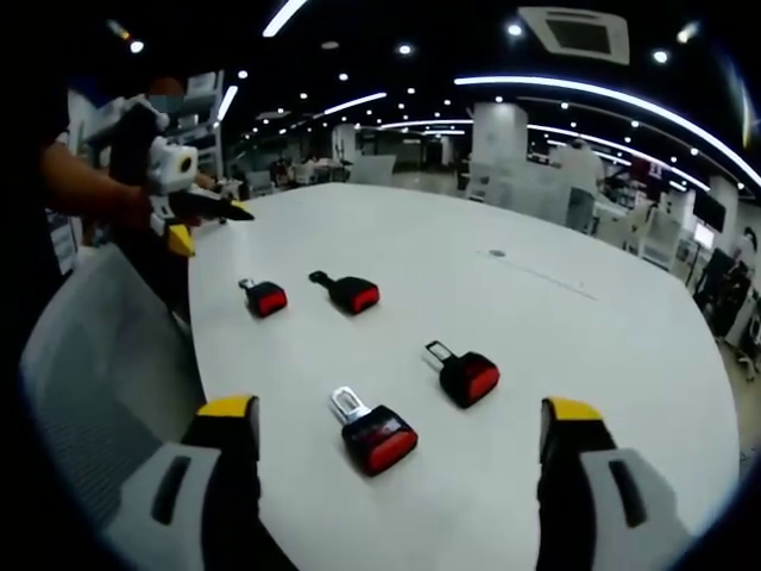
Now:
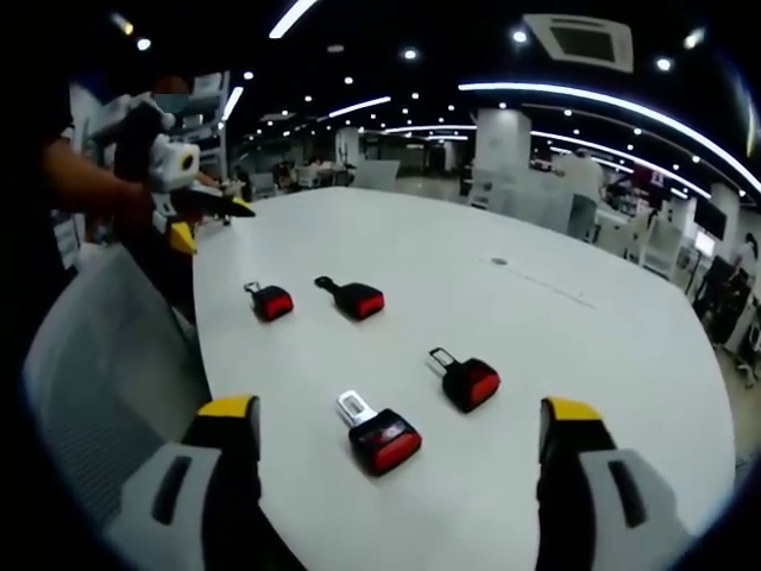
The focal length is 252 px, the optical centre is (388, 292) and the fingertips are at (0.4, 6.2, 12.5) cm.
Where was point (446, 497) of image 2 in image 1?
[444, 497]
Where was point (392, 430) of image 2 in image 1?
[387, 427]
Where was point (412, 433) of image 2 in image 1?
[407, 431]
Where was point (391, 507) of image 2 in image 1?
[388, 506]
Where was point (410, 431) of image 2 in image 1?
[406, 428]
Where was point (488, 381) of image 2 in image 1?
[486, 375]
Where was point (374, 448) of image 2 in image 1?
[368, 446]
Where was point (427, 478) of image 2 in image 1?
[424, 477]
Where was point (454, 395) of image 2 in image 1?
[452, 390]
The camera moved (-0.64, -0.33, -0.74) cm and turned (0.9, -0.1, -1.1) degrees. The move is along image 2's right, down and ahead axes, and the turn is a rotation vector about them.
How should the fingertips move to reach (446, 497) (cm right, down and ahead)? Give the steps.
Same point in image 1: (444, 497)
Lens distortion: too large to triangulate
Estimated depth ≈ 15.1 cm
Right of the camera ≈ 4.7 cm
Down from the camera ≈ 16.9 cm
From the fingertips = (right, down, depth) - fingertips = (4.7, 16.9, 15.1) - (0.4, 6.2, 12.5) = (4.3, 10.7, 2.6) cm
Between the fingers? no
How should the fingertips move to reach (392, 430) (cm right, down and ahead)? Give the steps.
Same point in image 1: (387, 427)
Lens distortion: too large to triangulate
Estimated depth ≈ 18.6 cm
Right of the camera ≈ 0.3 cm
Down from the camera ≈ 11.4 cm
From the fingertips = (right, down, depth) - fingertips = (0.3, 11.4, 18.6) - (0.4, 6.2, 12.5) = (-0.1, 5.2, 6.1) cm
Between the fingers? no
